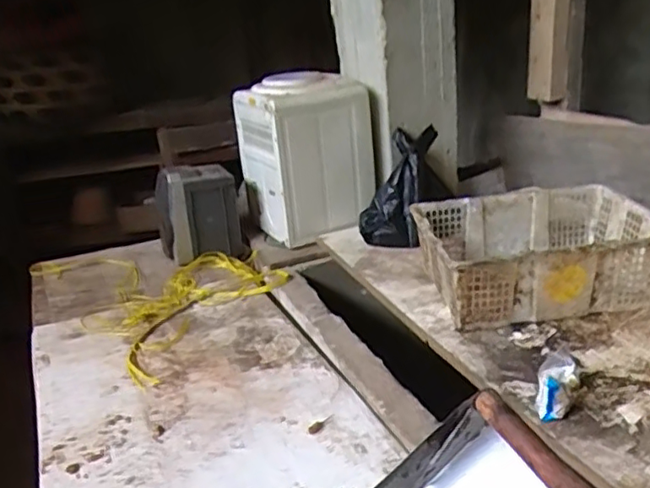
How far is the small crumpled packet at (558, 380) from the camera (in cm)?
100.1
